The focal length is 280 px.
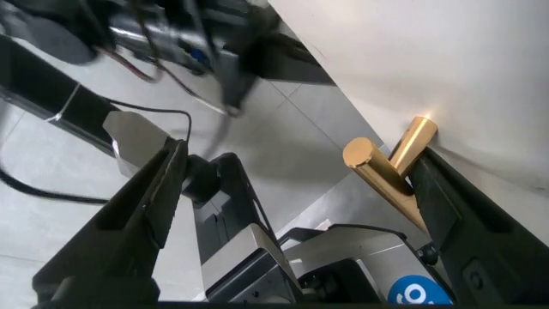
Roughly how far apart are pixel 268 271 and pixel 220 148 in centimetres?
44.3

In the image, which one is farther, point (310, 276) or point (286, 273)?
point (310, 276)

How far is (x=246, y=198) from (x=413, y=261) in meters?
0.366

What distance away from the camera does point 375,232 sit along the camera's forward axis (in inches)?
25.48

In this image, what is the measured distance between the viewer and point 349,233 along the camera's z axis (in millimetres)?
686

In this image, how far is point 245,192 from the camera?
1.828 ft

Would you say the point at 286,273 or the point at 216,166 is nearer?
the point at 286,273

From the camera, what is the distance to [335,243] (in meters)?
0.696

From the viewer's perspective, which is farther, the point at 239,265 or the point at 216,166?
the point at 216,166

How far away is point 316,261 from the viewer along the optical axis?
69.8 cm

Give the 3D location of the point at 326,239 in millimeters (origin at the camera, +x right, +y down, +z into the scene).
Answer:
(135, 217, 715)

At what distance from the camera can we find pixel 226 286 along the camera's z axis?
1.487 feet

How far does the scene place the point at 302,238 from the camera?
2.480 ft

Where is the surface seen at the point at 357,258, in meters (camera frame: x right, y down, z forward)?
(0.193, 0.242, 0.644)

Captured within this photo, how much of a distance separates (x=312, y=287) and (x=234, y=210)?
0.957 feet

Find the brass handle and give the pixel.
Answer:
[386,167]

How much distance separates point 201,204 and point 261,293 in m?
0.247

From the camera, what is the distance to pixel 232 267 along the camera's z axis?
18.22 inches
